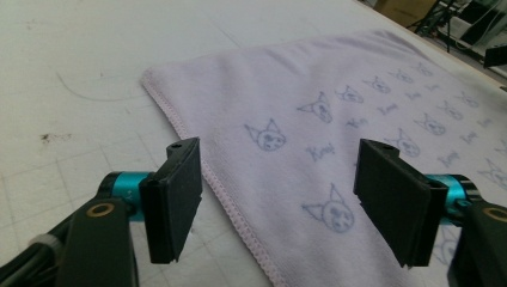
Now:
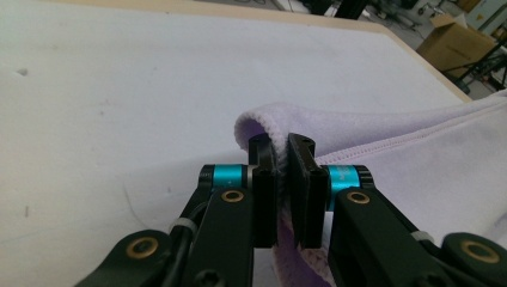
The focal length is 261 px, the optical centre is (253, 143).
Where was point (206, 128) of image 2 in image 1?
[134, 37]
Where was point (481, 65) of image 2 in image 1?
[427, 21]
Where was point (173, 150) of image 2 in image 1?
[103, 50]
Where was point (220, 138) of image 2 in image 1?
[148, 43]
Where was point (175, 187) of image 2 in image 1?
[106, 72]
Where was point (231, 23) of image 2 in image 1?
out of view
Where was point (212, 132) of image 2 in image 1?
[140, 39]
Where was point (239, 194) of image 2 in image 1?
on the gripper
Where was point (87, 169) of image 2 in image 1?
[19, 62]
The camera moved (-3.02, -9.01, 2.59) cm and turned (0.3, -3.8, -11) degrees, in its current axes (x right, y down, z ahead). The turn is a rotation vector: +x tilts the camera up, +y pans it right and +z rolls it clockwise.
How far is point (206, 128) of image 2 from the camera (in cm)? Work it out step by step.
In image 1: (134, 37)
Lens distortion: small
Corrected for the turn = (134, 37) rotated by (-0.3, 3.8, 11) degrees = (176, 23)
Parallax in y = 23 − 128 = -105 px
Pixels from centre = 23 − 143 = -120 px
Depth = (focal length × move down − pixels from centre × move ahead) / parallax = (261 × (-9.01) − (-120) × 2.59) / (-105) = (-2351.61 − (-310.8)) / (-105) = -2040.81 / (-105) = 19.4 cm
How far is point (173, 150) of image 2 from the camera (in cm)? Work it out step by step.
In image 1: (103, 50)
Lens distortion: small
Corrected for the turn = (103, 50) rotated by (-0.3, 3.8, 11) degrees = (145, 30)
Parallax in y = 30 − 150 = -120 px
Pixels from centre = 30 − 143 = -113 px
Depth = (focal length × move down − pixels from centre × move ahead) / parallax = (261 × (-9.01) − (-113) × 2.59) / (-120) = (-2351.61 − (-292.67)) / (-120) = -2058.94 / (-120) = 17.2 cm
